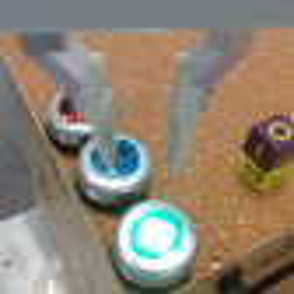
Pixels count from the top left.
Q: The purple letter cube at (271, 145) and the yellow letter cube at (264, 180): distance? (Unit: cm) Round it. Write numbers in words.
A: Five centimetres
